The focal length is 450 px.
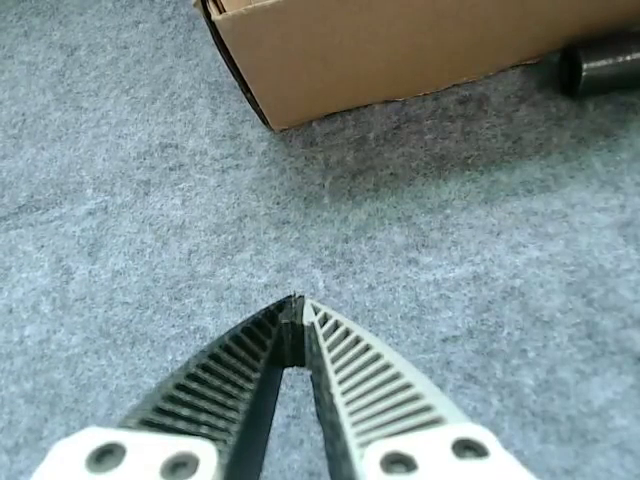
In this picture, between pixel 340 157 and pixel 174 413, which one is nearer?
pixel 174 413

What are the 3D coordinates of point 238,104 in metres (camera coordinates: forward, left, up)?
(0.170, 0.028, 0.049)

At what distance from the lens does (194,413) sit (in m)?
0.083

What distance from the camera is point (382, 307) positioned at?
0.459 feet

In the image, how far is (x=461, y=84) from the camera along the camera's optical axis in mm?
158

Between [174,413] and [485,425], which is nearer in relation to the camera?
[174,413]

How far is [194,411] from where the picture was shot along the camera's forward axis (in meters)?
0.084

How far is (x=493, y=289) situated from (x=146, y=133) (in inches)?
5.29

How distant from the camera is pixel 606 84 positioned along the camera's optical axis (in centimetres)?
14.1

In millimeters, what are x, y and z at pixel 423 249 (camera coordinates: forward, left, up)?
(143, -35, -5)

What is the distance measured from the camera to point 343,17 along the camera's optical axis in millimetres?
119

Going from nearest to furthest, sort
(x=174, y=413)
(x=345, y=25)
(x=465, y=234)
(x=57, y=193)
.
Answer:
(x=174, y=413), (x=345, y=25), (x=465, y=234), (x=57, y=193)

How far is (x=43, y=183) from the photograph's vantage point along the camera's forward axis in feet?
0.565

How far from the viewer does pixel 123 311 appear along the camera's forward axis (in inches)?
6.01

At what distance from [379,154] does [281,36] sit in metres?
0.053

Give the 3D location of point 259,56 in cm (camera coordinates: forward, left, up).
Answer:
(12.5, 1.5, 4.9)

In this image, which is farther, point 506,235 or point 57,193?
point 57,193

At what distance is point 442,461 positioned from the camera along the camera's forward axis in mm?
68

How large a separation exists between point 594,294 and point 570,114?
59 mm

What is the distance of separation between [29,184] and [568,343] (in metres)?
0.192

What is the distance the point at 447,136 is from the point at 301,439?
0.107 meters

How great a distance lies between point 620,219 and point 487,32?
6.9 cm

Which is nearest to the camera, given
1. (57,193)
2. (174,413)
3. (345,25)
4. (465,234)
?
(174,413)
